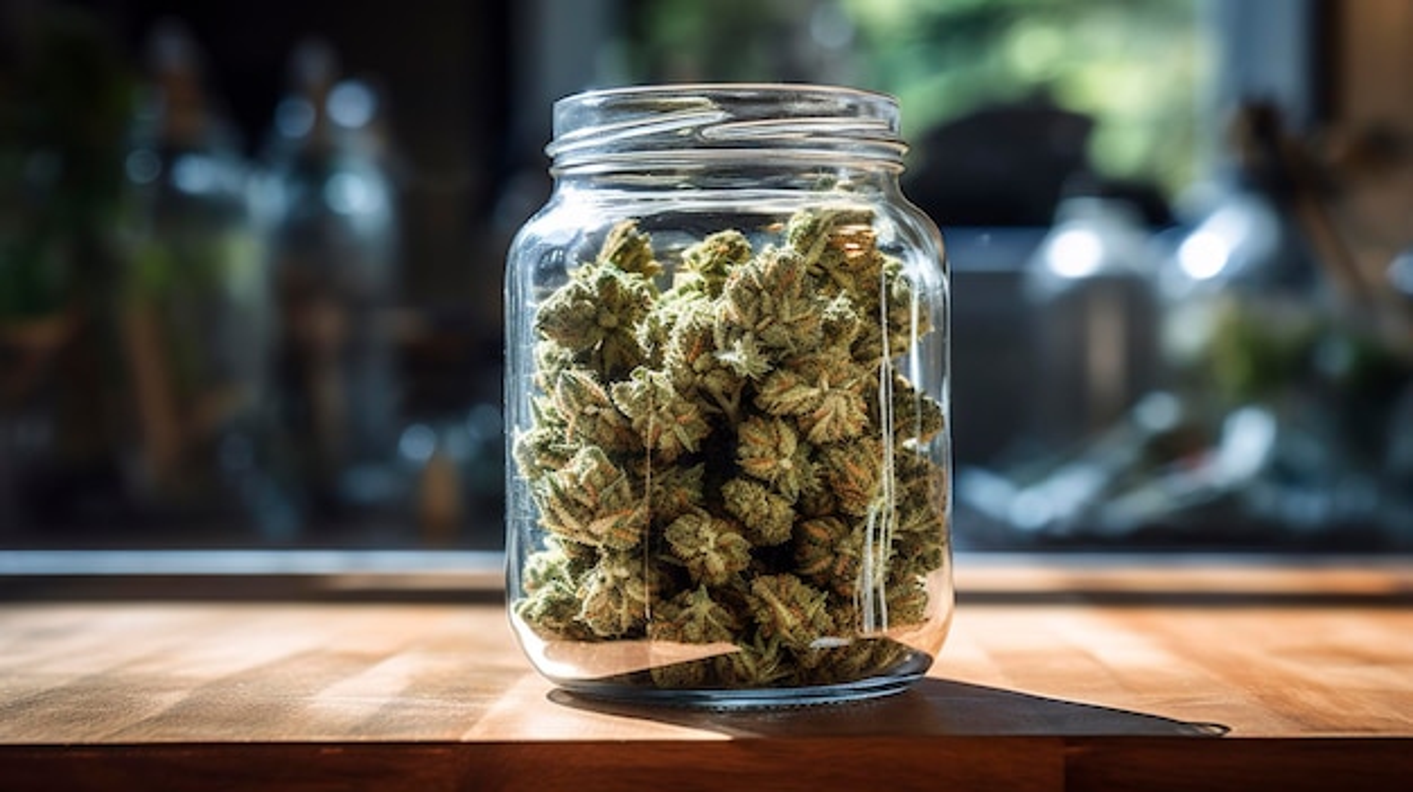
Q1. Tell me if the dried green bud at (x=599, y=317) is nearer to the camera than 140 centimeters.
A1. Yes.

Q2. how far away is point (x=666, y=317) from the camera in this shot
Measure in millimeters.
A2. 581 millimeters.

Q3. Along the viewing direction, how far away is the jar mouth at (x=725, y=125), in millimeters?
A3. 607 millimeters.

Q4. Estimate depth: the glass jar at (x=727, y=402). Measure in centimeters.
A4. 57.3 centimeters.

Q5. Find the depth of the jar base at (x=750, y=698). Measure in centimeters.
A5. 58.1 centimeters.

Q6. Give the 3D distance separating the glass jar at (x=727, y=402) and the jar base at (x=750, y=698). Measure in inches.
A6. 2.7 inches.

